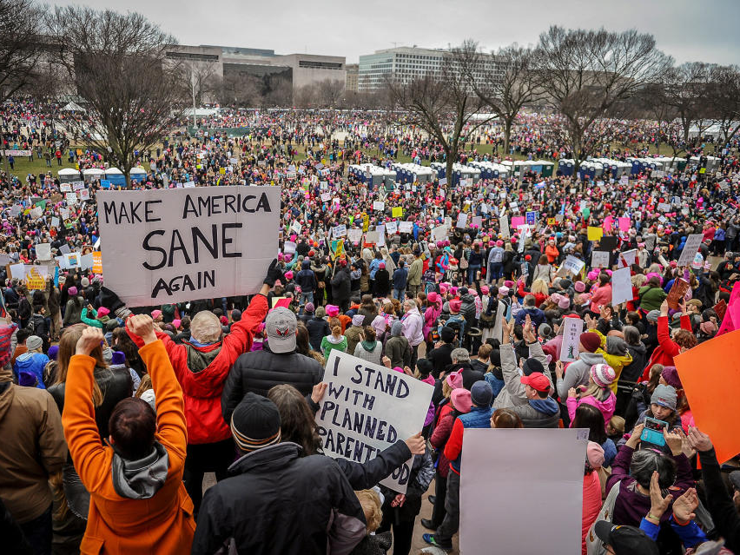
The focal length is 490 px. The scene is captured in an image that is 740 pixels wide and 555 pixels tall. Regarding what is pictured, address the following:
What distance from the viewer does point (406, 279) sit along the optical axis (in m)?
12.1

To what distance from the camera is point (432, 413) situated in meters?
5.11

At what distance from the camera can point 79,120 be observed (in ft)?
85.4

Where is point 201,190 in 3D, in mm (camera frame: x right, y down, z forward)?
(-1329, -686, 3812)

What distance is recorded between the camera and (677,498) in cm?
284

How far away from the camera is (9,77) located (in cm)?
3670

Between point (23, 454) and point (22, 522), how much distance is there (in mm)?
399

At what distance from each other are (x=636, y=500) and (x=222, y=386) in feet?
9.15

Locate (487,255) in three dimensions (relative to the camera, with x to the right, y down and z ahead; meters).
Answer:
(3.61, -0.67, 15.15)

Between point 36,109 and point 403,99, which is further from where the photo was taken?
point 36,109

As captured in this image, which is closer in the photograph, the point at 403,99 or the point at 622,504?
the point at 622,504

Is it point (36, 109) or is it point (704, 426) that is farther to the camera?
point (36, 109)

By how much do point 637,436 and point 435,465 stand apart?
1.71 meters

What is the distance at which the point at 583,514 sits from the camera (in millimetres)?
3687

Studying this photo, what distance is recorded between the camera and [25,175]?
31631 millimetres

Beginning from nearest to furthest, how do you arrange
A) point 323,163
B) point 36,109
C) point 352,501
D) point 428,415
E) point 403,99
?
point 352,501 → point 428,415 → point 403,99 → point 323,163 → point 36,109

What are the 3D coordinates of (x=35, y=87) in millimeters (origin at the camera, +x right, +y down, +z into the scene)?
(-27203, -15452, 38698)

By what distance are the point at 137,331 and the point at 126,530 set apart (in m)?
0.93

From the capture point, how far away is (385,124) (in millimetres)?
65489

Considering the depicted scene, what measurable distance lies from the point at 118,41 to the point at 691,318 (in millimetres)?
44174

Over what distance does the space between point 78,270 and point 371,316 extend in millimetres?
8335

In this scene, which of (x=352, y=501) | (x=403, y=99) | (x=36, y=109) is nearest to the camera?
(x=352, y=501)

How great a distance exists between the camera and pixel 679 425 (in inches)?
170
